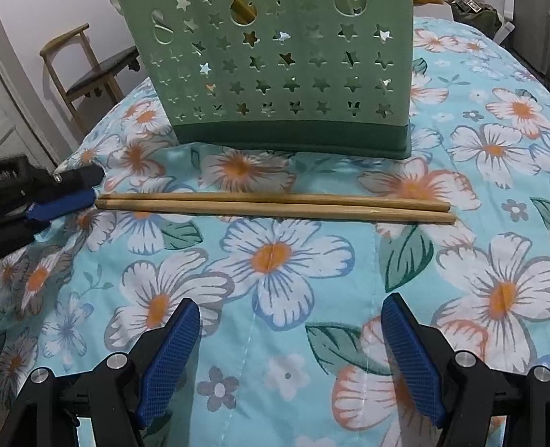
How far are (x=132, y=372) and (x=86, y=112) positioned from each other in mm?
1789

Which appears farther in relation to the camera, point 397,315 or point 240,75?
point 240,75

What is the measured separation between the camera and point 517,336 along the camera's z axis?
0.087m

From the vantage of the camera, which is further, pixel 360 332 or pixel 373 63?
pixel 373 63

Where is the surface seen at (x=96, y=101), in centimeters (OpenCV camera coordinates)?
(-105.4, -71.3, 140.5)

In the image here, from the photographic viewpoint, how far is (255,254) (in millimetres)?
143

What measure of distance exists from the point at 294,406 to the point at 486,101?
0.816ft

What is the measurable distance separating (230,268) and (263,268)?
0.052ft

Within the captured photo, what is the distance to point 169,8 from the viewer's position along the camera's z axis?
137 mm

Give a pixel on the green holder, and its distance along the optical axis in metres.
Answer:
[272, 67], 0.157 metres

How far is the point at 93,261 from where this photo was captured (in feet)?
0.543

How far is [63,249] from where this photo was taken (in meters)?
0.182

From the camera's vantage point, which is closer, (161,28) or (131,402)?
(131,402)

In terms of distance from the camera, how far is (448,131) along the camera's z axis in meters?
0.173

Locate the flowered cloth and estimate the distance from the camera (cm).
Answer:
[272, 258], 13.9 cm

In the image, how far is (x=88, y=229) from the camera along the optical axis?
0.615ft

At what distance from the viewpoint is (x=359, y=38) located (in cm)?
12.7

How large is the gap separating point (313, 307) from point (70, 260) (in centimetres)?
16.8

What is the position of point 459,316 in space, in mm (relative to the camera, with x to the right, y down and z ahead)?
(76, 39, 101)
